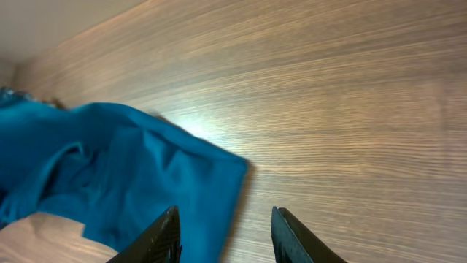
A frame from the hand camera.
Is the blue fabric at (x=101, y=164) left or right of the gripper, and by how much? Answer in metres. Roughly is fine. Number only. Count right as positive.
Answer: -0.26
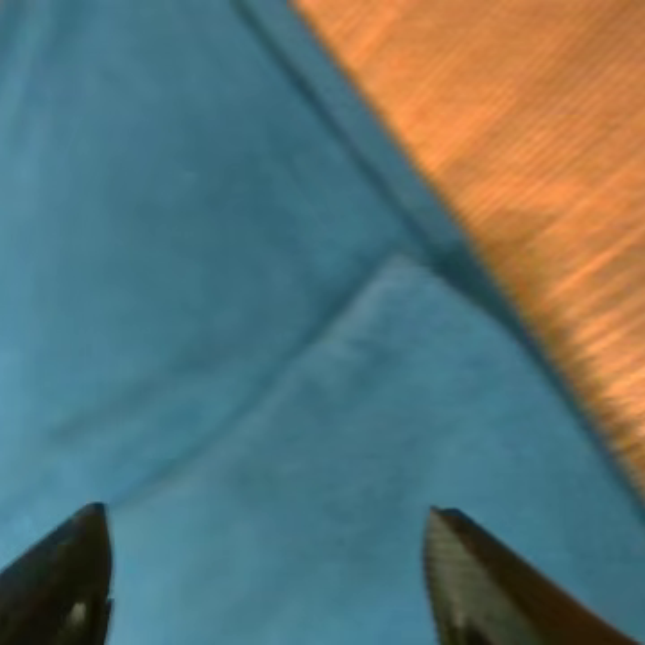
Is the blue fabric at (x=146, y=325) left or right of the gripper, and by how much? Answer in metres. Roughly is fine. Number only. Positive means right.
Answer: -0.06
